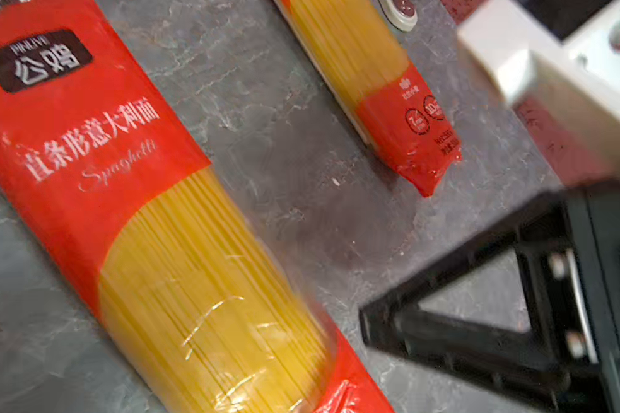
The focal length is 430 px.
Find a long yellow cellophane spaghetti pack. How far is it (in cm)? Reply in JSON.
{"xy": [43, 93], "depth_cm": 18.5}
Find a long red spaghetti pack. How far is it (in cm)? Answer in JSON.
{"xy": [346, 38], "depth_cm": 29.8}
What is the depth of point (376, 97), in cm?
29.3
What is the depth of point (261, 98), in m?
0.278
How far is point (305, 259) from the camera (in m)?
0.252
